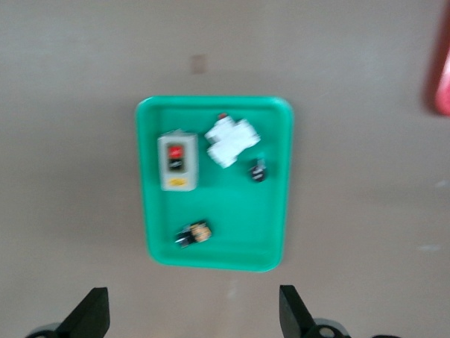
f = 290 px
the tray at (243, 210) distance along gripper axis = 393 millimeters
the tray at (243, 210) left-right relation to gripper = right
